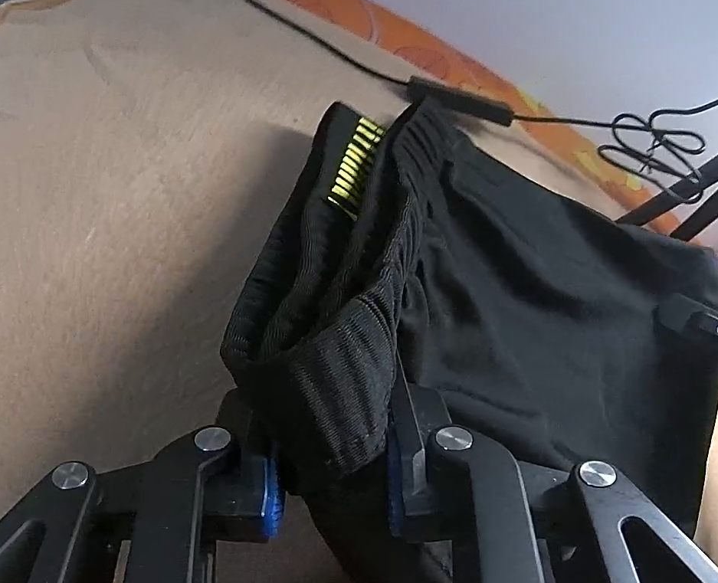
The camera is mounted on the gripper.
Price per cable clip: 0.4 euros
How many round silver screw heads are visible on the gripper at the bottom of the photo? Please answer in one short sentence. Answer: There are four round silver screw heads visible on the gripper.
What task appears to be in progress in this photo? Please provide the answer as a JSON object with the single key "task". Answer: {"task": "gripping and handling a black cloth item"}
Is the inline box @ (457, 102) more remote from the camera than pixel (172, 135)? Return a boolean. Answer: true
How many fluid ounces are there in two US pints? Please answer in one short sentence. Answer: Two US pints contain 32 US fluid ounces.
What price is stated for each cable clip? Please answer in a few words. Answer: 0.4 euros per clip
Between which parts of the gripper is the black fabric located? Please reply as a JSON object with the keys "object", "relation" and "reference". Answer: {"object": "black fabric", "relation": "between", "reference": "the two gripper jaws"}
